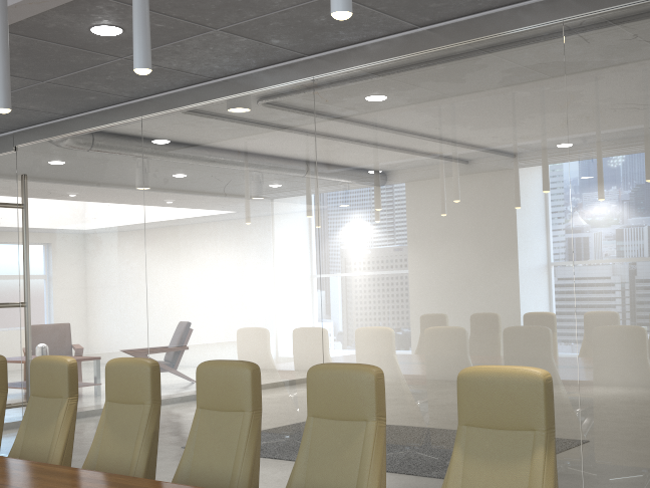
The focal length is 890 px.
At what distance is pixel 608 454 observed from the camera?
514cm

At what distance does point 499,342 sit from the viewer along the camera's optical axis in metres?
5.62

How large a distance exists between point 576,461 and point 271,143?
329 cm

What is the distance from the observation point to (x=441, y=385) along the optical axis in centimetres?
589

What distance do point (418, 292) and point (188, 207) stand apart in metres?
2.43

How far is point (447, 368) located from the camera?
5864 millimetres

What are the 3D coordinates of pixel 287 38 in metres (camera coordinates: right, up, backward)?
(-0.26, 1.41, -6.19)

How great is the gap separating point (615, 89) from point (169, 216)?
400 cm

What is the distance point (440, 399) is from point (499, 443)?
222cm

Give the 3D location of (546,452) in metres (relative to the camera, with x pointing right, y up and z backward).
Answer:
(0.90, -0.84, -3.56)

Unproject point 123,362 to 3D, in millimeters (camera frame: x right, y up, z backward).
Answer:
(-1170, -694, -5216)

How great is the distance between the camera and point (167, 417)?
7666 mm

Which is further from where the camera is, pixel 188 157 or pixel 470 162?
pixel 188 157

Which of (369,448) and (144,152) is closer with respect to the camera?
(369,448)

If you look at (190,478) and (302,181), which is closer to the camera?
(190,478)

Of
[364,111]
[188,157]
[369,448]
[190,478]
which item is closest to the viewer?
[369,448]

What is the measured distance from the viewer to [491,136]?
5.69m

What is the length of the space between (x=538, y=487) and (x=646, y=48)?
2.78 meters

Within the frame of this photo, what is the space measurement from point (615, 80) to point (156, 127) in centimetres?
412

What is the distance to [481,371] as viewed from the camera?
148 inches

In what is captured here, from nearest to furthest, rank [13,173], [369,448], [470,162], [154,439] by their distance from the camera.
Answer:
1. [369,448]
2. [154,439]
3. [470,162]
4. [13,173]

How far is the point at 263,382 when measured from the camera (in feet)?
22.8

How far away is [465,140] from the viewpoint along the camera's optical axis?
581 cm
